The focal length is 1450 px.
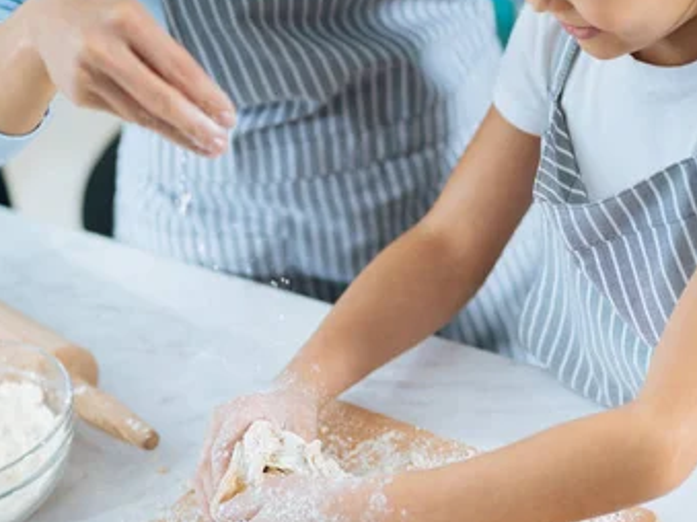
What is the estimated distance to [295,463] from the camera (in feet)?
3.51

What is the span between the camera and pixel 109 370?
4.29ft

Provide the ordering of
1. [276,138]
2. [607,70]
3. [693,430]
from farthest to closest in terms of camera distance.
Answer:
[276,138], [607,70], [693,430]

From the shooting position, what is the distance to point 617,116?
1.16 m

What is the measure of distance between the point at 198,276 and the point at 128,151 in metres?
0.31

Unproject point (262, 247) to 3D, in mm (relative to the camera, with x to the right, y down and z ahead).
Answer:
(-93, -14, 1566)

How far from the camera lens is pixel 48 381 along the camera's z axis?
4.07ft

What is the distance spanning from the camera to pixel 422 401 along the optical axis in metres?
1.22

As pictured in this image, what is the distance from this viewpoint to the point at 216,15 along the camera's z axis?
144cm

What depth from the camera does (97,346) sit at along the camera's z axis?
1.34 metres

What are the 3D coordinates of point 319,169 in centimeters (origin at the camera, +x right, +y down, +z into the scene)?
(-3, -10, 155)

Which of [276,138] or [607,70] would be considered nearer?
[607,70]

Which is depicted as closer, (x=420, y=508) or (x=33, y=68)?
(x=420, y=508)

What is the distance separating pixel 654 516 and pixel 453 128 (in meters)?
0.66

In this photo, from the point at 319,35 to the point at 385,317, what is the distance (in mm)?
379

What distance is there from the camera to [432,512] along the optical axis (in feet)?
3.25

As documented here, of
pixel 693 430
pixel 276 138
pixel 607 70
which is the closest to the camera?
pixel 693 430

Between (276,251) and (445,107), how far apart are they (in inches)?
9.4

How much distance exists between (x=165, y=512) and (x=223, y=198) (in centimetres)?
53

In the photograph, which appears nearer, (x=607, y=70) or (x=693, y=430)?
(x=693, y=430)

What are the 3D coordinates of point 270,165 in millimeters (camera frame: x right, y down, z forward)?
(-83, -101, 1542)

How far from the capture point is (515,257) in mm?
1552

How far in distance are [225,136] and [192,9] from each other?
41 centimetres
